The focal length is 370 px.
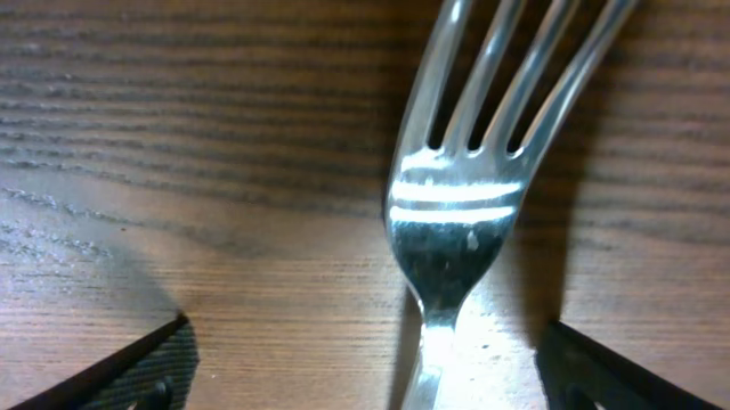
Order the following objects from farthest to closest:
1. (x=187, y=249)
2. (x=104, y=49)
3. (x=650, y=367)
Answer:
(x=650, y=367) > (x=187, y=249) > (x=104, y=49)

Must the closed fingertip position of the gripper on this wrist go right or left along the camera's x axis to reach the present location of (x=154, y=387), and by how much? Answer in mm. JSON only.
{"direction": "left", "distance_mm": 44}

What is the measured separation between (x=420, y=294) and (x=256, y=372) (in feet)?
0.189

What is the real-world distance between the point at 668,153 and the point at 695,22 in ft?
0.075

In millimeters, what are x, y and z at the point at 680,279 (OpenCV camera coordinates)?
(75, 18, 86)

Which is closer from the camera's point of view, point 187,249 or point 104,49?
point 104,49

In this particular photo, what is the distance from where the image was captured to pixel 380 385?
0.356 feet

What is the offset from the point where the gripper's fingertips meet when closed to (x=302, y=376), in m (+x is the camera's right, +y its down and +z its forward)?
(-0.017, 0.015, 0.012)

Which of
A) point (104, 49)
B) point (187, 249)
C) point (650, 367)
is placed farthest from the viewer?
point (650, 367)

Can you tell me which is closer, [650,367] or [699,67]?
[699,67]

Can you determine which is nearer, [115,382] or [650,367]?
[115,382]

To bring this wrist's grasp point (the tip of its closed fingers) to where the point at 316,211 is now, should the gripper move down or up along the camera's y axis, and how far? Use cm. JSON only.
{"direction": "up", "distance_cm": 3.3}

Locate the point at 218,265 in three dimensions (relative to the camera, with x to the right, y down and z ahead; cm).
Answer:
(-3.3, 1.4, 8.5)

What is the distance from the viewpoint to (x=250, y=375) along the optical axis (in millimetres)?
106

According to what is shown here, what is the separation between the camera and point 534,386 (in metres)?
0.108

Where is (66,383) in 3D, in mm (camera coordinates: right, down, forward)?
(-50, 30, 62)

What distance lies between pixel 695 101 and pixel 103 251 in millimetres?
121

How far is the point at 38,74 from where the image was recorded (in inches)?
2.46

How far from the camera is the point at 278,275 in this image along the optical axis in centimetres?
8.6

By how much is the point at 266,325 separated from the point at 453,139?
0.066 metres

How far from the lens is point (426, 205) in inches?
2.76

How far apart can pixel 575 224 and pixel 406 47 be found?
5.2 cm

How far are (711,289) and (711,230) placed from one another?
1.9 centimetres

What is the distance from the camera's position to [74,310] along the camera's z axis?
0.093 m

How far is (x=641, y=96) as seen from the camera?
63 mm

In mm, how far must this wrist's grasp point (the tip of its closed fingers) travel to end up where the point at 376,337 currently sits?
5

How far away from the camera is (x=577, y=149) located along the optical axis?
6.9 centimetres
